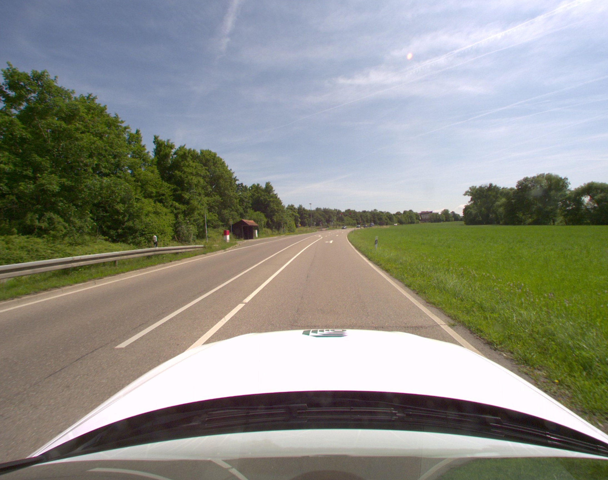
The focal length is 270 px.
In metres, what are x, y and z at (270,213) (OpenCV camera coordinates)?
(-7.86, -6.39, 64.28)

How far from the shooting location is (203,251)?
1628cm

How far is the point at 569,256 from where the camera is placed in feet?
31.3

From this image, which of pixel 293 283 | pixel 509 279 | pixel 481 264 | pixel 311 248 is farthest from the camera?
pixel 311 248

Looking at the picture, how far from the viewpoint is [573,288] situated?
5170mm

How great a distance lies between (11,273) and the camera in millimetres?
6860

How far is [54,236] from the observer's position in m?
13.1

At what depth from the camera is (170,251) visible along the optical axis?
44.9ft

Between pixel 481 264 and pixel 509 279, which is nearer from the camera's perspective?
pixel 509 279

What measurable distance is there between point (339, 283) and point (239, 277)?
11.0ft

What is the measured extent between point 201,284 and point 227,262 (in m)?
4.99

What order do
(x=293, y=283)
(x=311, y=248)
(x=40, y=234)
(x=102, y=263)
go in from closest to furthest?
(x=293, y=283)
(x=102, y=263)
(x=40, y=234)
(x=311, y=248)

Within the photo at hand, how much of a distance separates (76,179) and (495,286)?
17635 millimetres

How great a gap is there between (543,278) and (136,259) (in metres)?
13.6

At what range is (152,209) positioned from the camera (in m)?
22.3

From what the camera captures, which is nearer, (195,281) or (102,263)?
(195,281)

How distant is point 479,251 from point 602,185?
9256 cm

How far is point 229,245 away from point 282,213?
4515 cm

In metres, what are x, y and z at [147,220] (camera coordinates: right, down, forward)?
(-12.04, -1.56, 21.57)

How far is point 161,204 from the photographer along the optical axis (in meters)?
24.0

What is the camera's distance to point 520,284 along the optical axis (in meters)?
5.62

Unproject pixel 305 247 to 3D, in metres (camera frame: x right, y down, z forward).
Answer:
(0.19, 0.55, 21.14)

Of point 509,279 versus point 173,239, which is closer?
point 509,279
